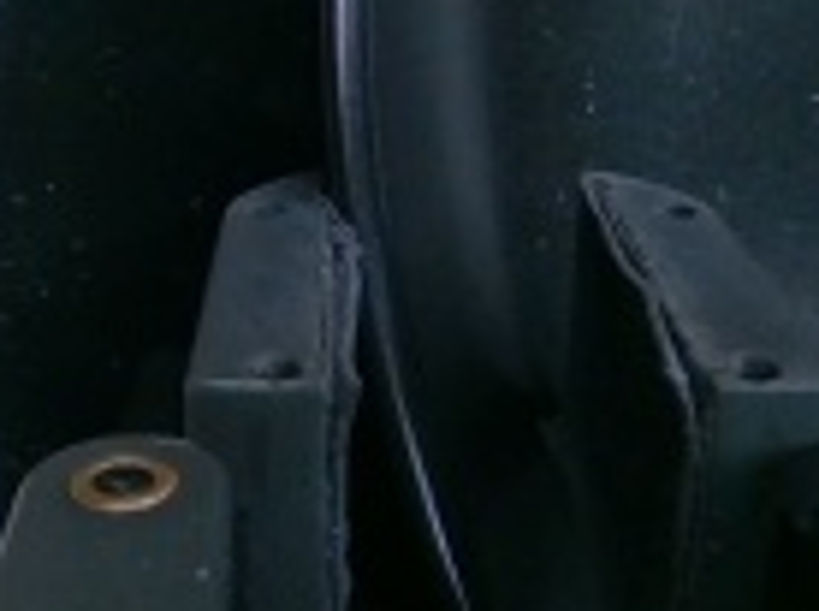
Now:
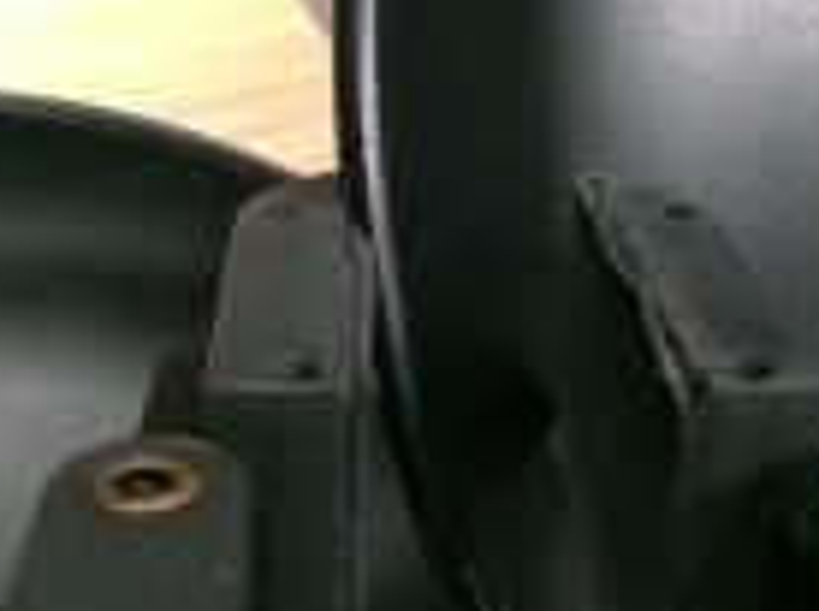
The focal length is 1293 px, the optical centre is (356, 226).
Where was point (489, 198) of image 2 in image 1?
moved
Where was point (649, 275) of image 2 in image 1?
on the gripper
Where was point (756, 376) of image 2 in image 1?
on the gripper
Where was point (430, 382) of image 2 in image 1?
on the gripper
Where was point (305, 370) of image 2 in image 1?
on the gripper
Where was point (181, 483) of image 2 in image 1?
on the gripper
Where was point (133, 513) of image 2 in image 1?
on the gripper
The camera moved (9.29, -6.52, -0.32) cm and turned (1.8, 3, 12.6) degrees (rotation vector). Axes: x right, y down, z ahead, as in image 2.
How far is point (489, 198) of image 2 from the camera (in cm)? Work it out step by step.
Match in image 1: it moved, so can't triangulate
Depth by eye ~ 12.3 cm
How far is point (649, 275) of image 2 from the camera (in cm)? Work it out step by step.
Match in image 1: it moves with the camera, so can't triangulate
Depth by eye ~ 9.0 cm
